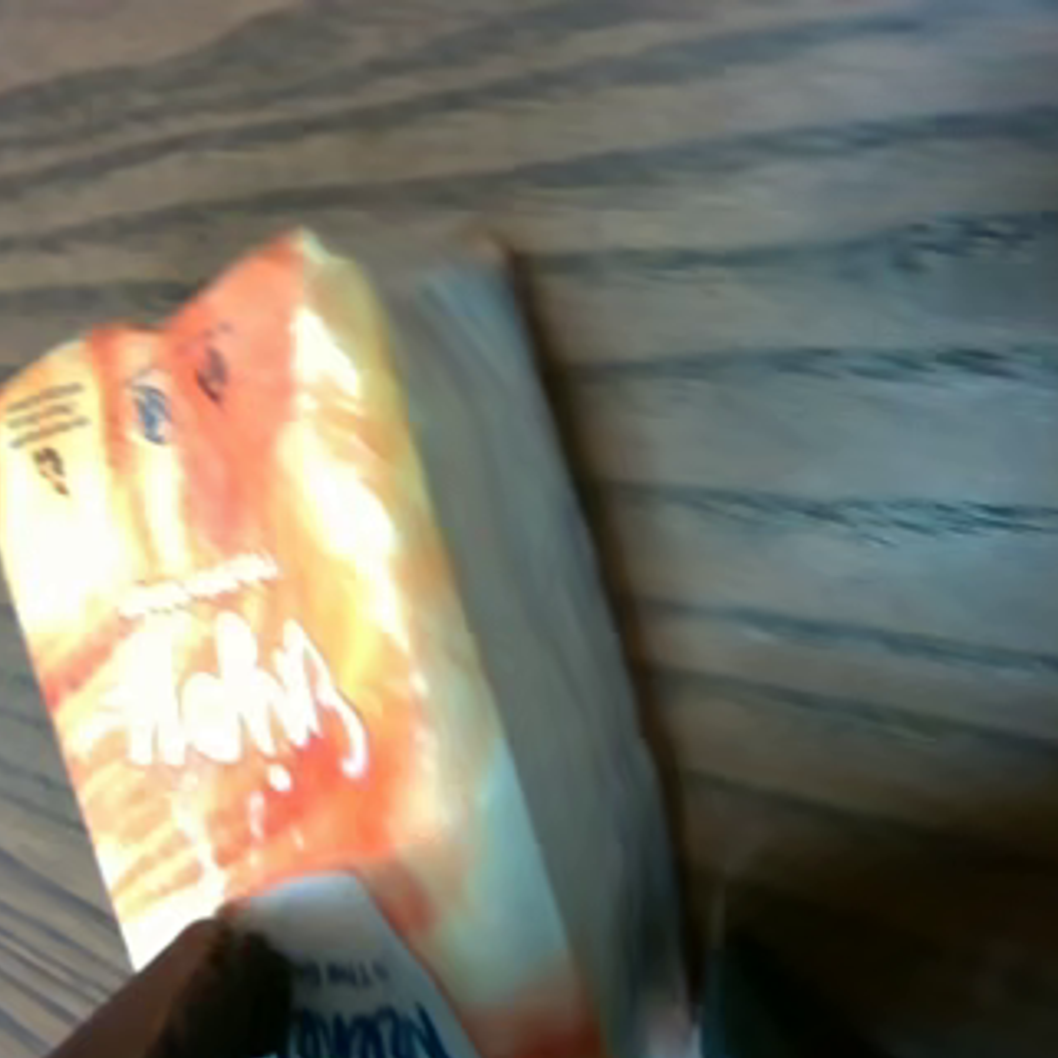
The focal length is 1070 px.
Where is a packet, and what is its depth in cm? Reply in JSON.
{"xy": [275, 489], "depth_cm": 7.7}
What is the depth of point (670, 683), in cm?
9.4
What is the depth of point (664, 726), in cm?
9.5
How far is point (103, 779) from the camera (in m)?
0.095
